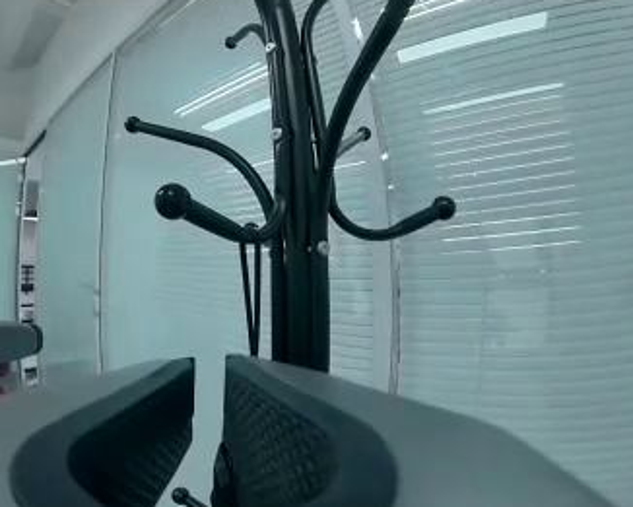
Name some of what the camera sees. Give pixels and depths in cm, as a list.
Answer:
- black metal coat rack (299,230): 24.4 cm

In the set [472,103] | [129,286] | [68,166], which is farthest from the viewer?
[68,166]

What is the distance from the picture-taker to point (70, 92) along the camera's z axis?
146.9 centimetres

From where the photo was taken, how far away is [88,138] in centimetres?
128.0

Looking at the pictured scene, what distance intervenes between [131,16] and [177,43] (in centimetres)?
69.9

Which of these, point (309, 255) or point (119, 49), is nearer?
point (309, 255)

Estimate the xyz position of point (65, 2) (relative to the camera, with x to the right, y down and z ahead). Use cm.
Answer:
(-230.7, -255.3, 155.3)

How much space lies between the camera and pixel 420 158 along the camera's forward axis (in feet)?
2.013

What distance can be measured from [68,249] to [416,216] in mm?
1825

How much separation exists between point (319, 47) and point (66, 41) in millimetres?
2842

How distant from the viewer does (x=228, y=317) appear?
0.786 metres

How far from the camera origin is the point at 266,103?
75.6cm

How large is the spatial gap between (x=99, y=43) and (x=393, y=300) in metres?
2.252

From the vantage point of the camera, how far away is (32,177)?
6.878ft

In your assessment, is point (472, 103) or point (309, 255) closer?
point (309, 255)

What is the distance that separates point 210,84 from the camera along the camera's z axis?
2.798ft

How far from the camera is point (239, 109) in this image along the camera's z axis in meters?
0.797

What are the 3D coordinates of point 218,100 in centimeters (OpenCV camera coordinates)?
(-29.6, -50.3, 83.7)
